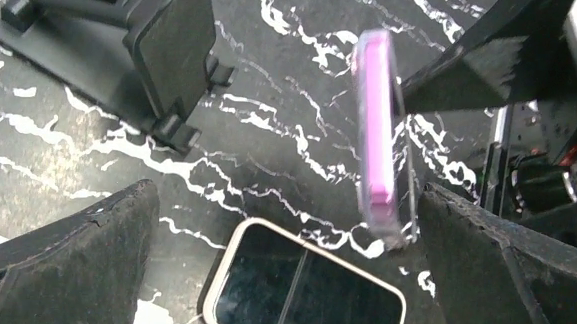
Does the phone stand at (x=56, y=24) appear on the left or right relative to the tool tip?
I'd say left.
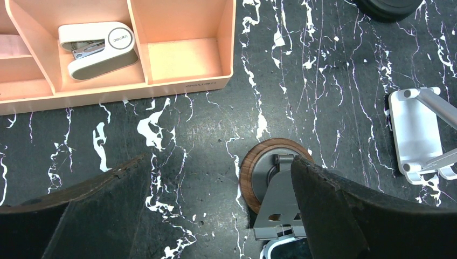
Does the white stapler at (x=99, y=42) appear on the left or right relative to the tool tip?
I'd say left.
